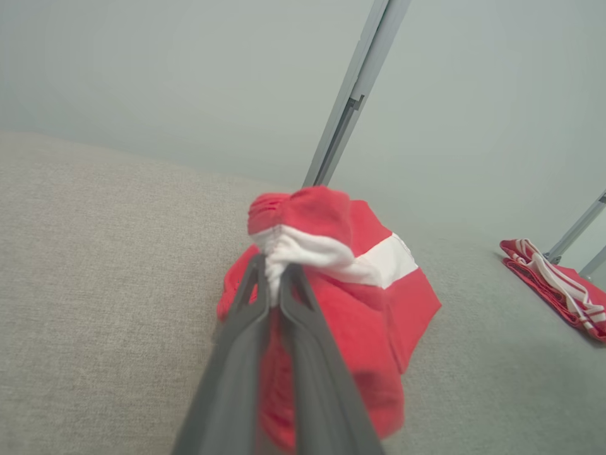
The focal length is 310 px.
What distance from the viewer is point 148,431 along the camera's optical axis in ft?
0.46

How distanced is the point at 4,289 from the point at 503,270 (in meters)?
0.56

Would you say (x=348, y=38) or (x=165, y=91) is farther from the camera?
(x=348, y=38)

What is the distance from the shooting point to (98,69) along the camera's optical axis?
0.54 metres

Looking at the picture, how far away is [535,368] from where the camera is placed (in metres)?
0.29

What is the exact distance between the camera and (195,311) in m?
0.20

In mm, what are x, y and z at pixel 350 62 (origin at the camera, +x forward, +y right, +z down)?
(685, 98, -351)

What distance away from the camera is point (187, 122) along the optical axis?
63.6 cm

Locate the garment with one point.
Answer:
(317, 265)

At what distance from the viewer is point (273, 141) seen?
71.3cm

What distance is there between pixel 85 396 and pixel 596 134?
1.29 meters

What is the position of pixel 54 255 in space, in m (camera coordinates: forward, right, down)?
(0.198, -0.172, 0.019)

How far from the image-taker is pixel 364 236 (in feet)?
0.94

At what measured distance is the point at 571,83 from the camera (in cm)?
82.7

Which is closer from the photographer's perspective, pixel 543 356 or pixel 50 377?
pixel 50 377

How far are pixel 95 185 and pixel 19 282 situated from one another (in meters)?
0.14

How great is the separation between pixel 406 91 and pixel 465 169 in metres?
0.30

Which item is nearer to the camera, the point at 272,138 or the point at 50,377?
the point at 50,377
